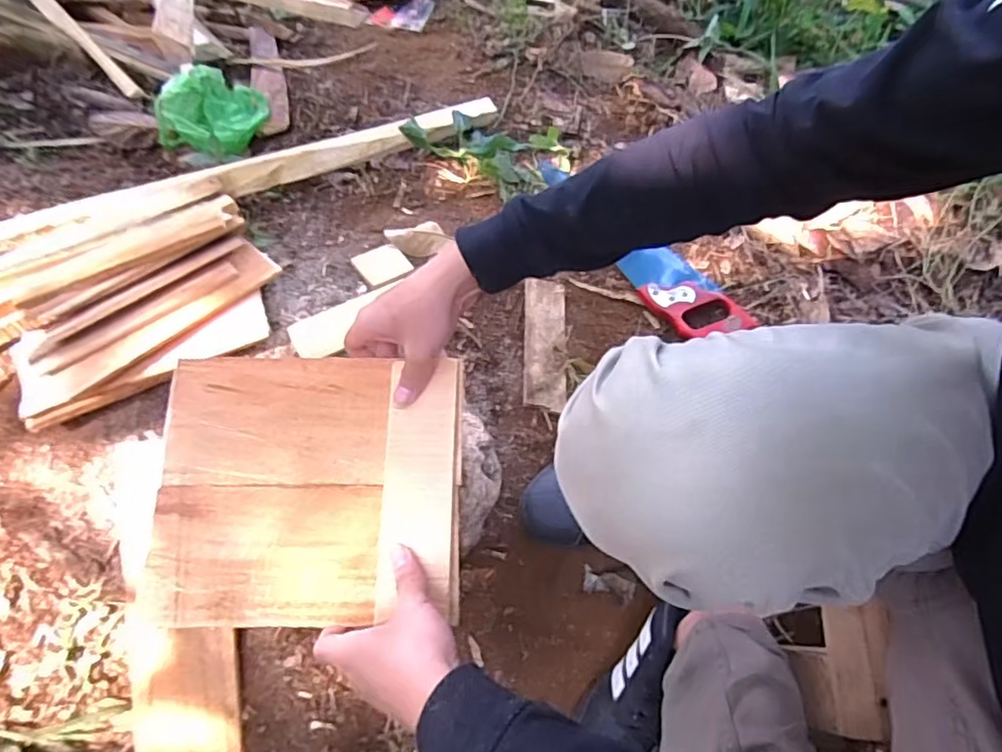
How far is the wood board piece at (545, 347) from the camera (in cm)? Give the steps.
Edges: (547, 280), (545, 412)
Physical span: about 16.2 cm
Span in the image = sqrt((547 - 545)^2 + (412 - 280)^2) = 132 px
Focal length: about 600 px
Distance from the camera = focal length * physical span / span in the image = 600 * 16.2 / 132 = 73.6 cm
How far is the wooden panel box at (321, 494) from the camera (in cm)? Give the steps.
Edges: (156, 498), (457, 498)
Physical span: about 24.3 cm
Span in the image = 457 - 156 = 301 px
Distance from the camera = focal length * physical span / span in the image = 600 * 24.3 / 301 = 48.4 cm
